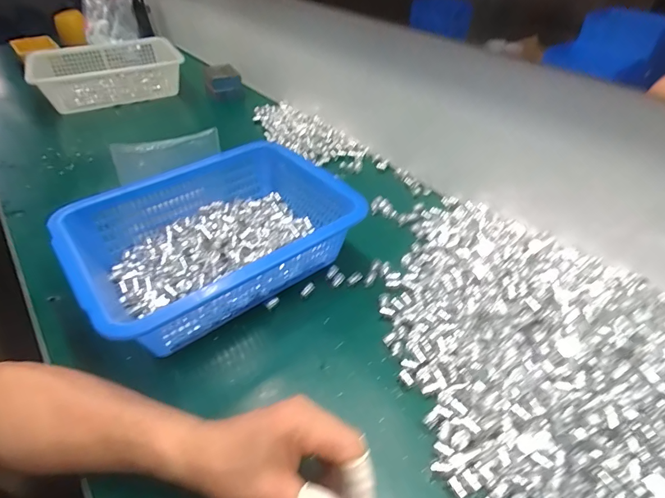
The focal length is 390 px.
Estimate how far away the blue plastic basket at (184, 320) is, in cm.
46.9
